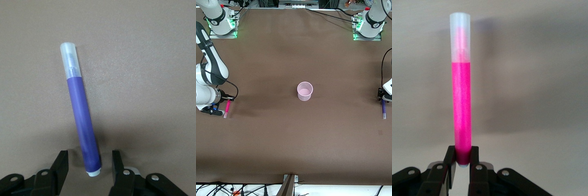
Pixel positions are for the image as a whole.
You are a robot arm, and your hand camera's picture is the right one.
**Question:** How wide does the magenta pen seen at x=461, y=102 measure?
[1] 15 millimetres
[2] 73 millimetres
[3] 160 millimetres
[4] 33 millimetres
**Answer:** 1

**Question:** Sanity check: how long is the magenta pen seen at x=461, y=102 really?
[1] 247 millimetres
[2] 68 millimetres
[3] 130 millimetres
**Answer:** 3

**Question:** Tell me the distance from the viewpoint to the magenta pen seen at x=461, y=102.
[1] 200 millimetres
[2] 299 millimetres
[3] 134 millimetres
[4] 90 millimetres
**Answer:** 3

